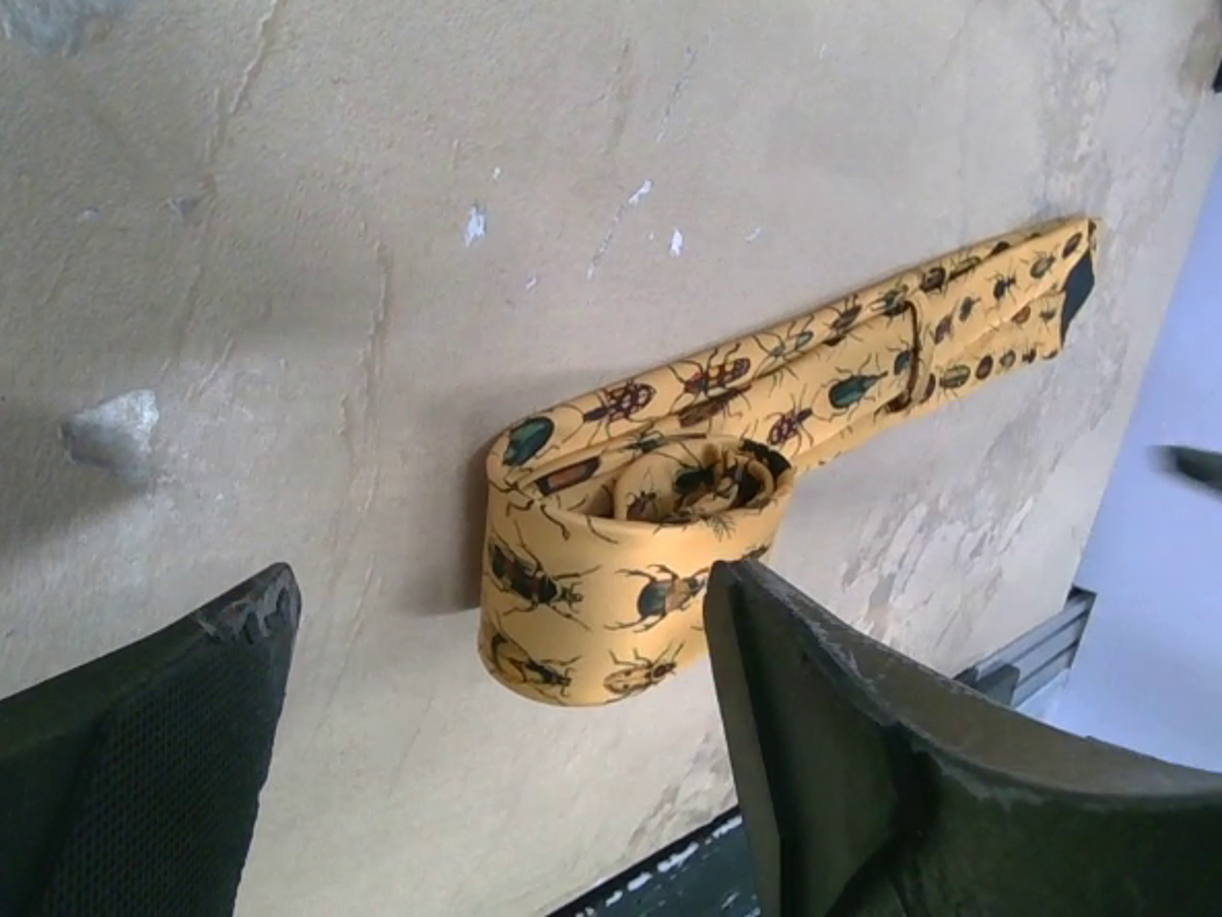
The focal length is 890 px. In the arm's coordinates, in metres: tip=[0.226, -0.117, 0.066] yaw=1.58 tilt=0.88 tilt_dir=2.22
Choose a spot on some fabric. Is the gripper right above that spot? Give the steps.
Fabric: pixel (639, 479)
Spot straight below the gripper: (334, 478)
Offset right in the image ≈ 0.080 m
Offset up in the image ≈ -0.019 m
Image right, in the arm's axes = (cos(yaw), sin(yaw)) = (cos(1.58), sin(1.58)) = (-0.009, 1.000)
Image up, in the arm's axes = (-sin(yaw), cos(yaw)) = (-1.000, -0.009)
Move = offset right × image right + offset up × image up = 0.080 × (-0.009, 1.000) + (-0.019) × (-1.000, -0.009) = (0.018, 0.080) m
New position = tip + move = (0.226, -0.117) + (0.018, 0.080) = (0.244, -0.037) m
Length of the move = √(0.018² + 0.080²) = 0.082 m
Lined up (within 0.02 m)? 0.082 ≥ 0.02, so no
